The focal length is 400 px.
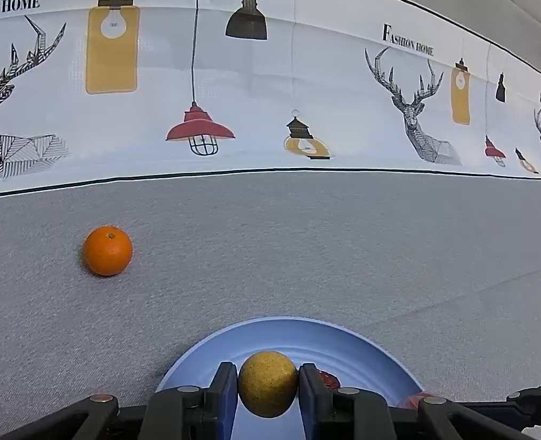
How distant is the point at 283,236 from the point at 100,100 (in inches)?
10.06

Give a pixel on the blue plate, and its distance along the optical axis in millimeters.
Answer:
(368, 352), 269 millimeters

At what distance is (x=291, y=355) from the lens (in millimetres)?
266

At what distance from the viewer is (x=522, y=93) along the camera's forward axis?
81.1 centimetres

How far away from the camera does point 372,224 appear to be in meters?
0.430

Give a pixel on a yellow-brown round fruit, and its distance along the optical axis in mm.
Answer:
[269,382], 133 mm

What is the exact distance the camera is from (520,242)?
0.518 metres

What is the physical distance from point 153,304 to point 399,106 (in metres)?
0.516

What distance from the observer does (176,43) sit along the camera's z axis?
0.441 m

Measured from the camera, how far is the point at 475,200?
0.563 meters

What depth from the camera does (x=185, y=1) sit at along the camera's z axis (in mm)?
430

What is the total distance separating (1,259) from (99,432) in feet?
0.867

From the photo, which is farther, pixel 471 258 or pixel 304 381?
pixel 471 258

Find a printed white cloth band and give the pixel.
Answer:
(229, 79)

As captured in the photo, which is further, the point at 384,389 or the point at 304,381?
the point at 384,389

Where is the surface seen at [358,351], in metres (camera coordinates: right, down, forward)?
(0.064, 0.094, 0.270)

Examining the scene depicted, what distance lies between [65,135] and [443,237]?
453 mm

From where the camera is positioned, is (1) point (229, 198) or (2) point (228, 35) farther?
(2) point (228, 35)

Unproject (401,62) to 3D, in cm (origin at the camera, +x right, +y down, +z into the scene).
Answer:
(21.7, -27.1, 61.0)

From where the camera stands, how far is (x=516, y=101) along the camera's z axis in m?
0.801
